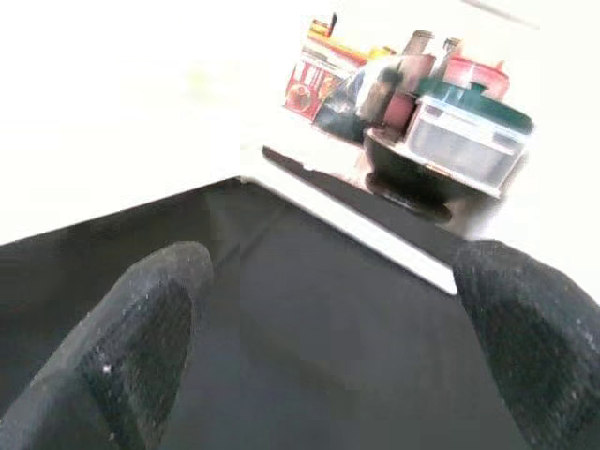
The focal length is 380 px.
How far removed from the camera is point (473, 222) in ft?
3.013

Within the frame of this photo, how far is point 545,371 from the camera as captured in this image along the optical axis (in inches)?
2.62

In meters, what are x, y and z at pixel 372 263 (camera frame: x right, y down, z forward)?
(0.097, 0.058, 0.508)

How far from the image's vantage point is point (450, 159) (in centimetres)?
89.7

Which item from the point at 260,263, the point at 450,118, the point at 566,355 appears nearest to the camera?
the point at 566,355

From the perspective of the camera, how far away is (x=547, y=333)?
0.066 meters

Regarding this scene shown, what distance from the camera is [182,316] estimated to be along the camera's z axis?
0.079 metres

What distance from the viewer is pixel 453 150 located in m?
0.901

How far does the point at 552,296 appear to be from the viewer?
0.069 meters

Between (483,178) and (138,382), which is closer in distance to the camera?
(138,382)

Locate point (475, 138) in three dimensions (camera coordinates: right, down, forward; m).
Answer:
(0.411, -0.192, 0.888)

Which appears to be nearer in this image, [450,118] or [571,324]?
[571,324]

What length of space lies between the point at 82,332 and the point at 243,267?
1.065 ft

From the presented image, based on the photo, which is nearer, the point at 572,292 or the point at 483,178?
the point at 572,292

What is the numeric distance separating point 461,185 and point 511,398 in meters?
0.839

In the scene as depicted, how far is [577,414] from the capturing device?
63mm

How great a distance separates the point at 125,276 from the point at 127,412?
0.026 meters

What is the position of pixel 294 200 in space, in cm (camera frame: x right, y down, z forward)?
(-0.7, -2.7, 52.4)

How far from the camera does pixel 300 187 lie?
533 millimetres

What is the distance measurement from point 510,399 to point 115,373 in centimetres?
7.6

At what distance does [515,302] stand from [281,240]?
398 mm

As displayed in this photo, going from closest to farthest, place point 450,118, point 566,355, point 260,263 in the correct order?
1. point 566,355
2. point 260,263
3. point 450,118
